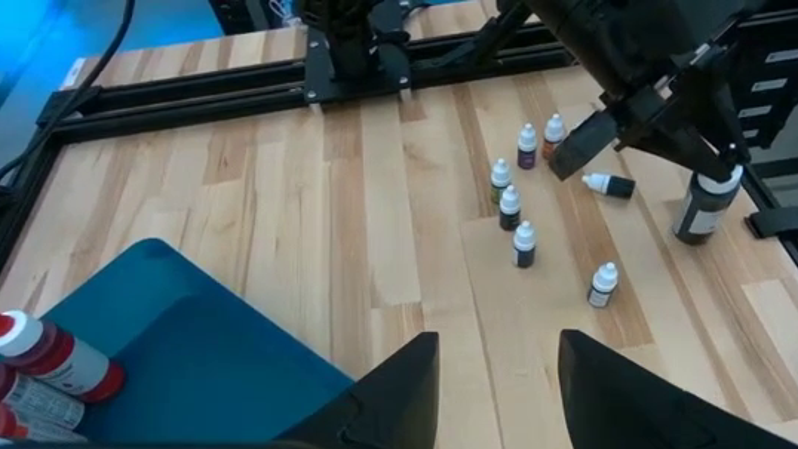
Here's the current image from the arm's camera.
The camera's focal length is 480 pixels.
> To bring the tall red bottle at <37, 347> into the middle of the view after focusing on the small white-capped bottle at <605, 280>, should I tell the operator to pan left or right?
left
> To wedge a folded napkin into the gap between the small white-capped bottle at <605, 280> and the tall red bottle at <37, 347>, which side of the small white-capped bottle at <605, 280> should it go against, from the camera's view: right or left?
left
